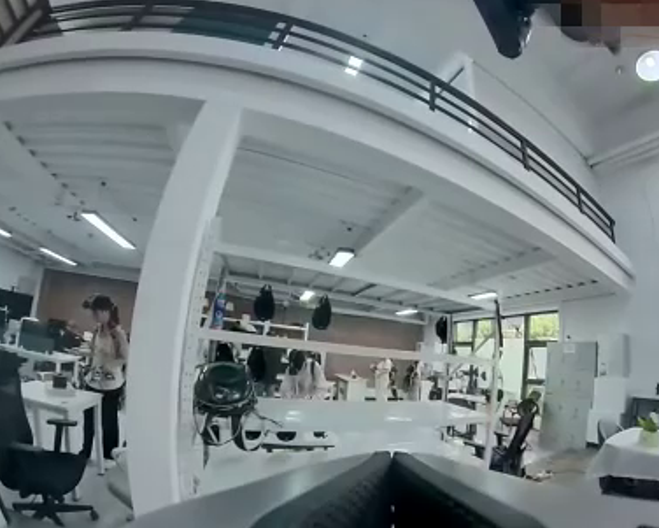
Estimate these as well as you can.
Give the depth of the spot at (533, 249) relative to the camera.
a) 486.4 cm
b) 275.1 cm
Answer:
b
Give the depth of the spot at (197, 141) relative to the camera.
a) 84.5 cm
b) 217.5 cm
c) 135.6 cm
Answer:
c
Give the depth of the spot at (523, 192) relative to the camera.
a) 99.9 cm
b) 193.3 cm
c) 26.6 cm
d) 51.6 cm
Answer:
b
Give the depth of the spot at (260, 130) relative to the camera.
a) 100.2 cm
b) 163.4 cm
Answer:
b
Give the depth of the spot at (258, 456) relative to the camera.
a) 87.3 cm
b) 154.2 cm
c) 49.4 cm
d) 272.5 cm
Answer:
b
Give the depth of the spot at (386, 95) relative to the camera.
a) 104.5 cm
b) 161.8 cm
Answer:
b
